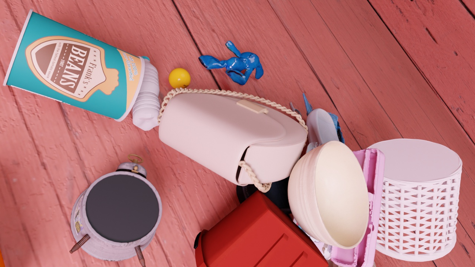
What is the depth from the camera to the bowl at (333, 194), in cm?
50.3
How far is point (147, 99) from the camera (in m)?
0.532
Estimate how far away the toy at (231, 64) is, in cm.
76.5
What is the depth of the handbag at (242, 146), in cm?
54.8
